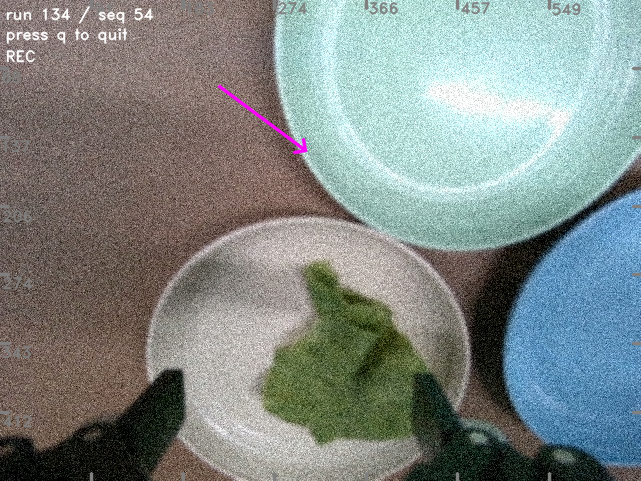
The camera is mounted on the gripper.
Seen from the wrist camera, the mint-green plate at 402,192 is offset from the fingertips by 2.1 inches right.
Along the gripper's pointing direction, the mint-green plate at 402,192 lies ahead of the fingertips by 2.4 inches.
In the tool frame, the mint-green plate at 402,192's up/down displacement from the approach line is 3.4 inches up.
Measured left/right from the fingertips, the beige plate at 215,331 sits 2.3 inches left.
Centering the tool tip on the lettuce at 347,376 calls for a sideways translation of 1.0 inches right.
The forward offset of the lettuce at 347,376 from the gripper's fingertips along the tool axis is 2.9 inches.
